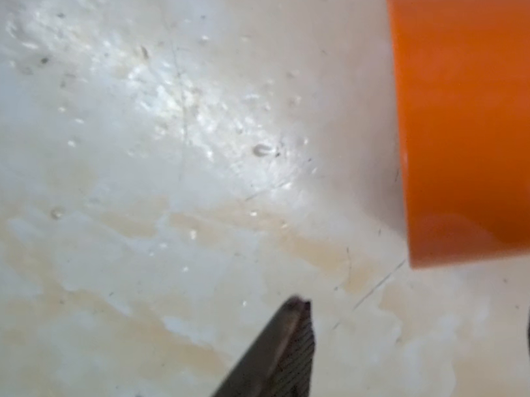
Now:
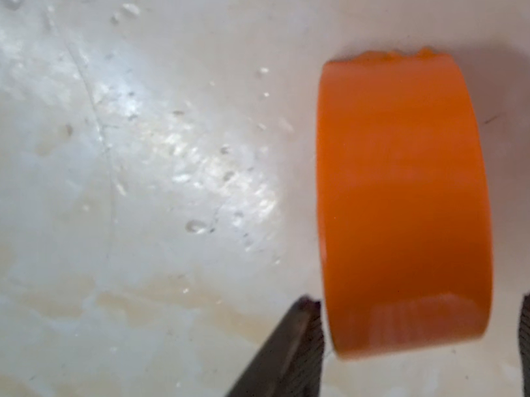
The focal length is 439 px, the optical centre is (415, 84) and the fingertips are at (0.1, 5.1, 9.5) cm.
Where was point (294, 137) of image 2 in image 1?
[357, 63]
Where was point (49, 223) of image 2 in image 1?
[126, 144]
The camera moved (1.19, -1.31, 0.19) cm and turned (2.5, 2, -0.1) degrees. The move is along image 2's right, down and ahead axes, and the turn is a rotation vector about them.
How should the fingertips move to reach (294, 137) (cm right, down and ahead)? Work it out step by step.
Match in image 1: (357, 63)
Lens distortion: small
Corrected for the turn = (357, 63) rotated by (-2.5, -2, 0.1) degrees = (341, 82)
Parallax in y = 82 − 137 = -55 px
Pixels from centre = 82 − 84 = -2 px
Depth = (focal length × move down − pixels from centre × move ahead) / parallax = (439 × (-1.31) − (-2) × 0.19) / (-55) = (-575.09 − (-0.38)) / (-55) = -574.71 / (-55) = 10.4 cm
Right of the camera = (x − centre x) × depth / focal length = (294 − 415) × 10.4 / 439 = -2.9 cm
Down from the camera = (y − centre y) × depth / focal length = (137 − 84) × 10.4 / 439 = 1.3 cm
Offset = (right, down, depth) − fingertips = (-2.9, 1.3, 10.4) − (0.1, 5.1, 9.5) = (-3.0, -3.8, 0.9) cm
If I closed now, would that point be between the fingertips? no
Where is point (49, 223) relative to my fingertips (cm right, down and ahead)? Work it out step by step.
Match in image 1: (126, 144)
Lens distortion: small
Corrected for the turn = (126, 144) rotated by (-2.5, -2, 0.1) degrees = (101, 165)
Parallax in y = 165 − 223 = -58 px
Pixels from centre = 165 − 84 = 81 px
Depth = (focal length × move down − pixels from centre × move ahead) / parallax = (439 × (-1.31) − 81 × 0.19) / (-58) = (-575.09 − 15.39) / (-58) = -590.48 / (-58) = 10.2 cm
Right of the camera ≈ -8.6 cm
Down from the camera ≈ 3.0 cm
Offset = (right, down, depth) − fingertips = (-8.6, 3.0, 10.2) − (0.1, 5.1, 9.5) = (-8.7, -2.1, 0.7) cm
If I closed now, would that point be between the fingertips? no
